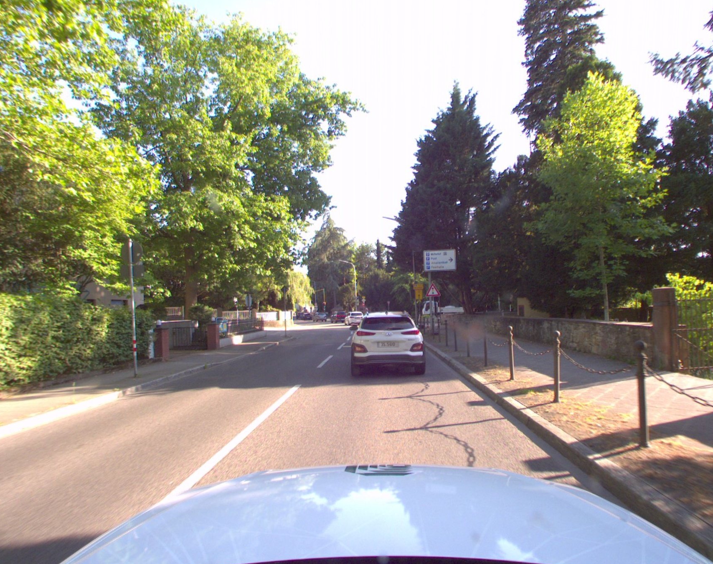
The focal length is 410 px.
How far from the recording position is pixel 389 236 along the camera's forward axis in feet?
113

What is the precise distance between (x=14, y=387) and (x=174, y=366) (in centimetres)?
445

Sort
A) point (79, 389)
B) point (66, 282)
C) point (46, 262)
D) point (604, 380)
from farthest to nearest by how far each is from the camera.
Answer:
1. point (46, 262)
2. point (66, 282)
3. point (79, 389)
4. point (604, 380)

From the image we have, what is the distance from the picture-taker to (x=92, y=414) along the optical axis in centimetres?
701

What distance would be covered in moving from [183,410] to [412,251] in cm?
2750

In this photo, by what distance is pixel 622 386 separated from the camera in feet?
21.2

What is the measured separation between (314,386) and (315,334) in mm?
21153

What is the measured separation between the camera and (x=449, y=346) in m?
15.4

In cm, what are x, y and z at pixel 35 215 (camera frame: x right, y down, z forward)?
(-950, -191, 1261)

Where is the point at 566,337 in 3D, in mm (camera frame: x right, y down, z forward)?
(6486, 1688, 12148)

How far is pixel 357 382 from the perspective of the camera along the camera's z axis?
889 cm

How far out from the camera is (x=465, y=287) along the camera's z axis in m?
30.3

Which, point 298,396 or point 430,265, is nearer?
point 298,396

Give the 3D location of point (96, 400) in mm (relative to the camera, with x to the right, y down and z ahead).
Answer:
(-5070, 2311, 8019)

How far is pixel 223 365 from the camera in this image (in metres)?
13.5

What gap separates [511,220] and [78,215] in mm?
20385

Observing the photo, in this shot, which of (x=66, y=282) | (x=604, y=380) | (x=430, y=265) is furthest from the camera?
(x=430, y=265)

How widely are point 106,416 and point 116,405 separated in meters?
0.96

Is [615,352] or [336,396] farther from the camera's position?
[615,352]

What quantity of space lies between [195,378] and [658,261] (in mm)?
24195

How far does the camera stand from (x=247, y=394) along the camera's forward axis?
7.92 meters

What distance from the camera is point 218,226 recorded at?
20.8m

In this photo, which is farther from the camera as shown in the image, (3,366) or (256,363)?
(256,363)
